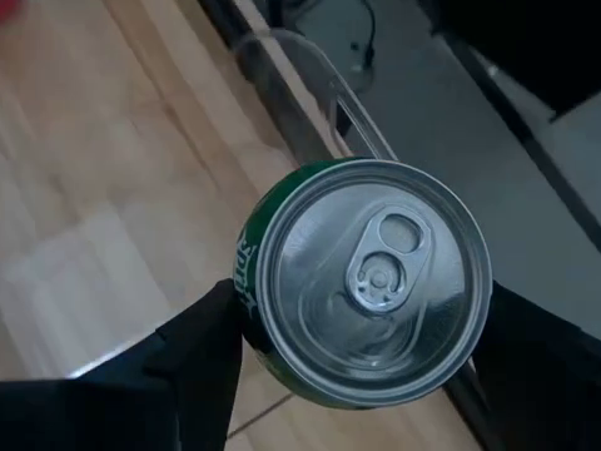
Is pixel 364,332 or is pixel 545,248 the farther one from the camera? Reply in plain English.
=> Pixel 545,248 is further away.
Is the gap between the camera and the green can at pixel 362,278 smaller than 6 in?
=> Yes
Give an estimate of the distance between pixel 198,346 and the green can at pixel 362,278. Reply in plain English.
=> Somewhere around 1.4 in.
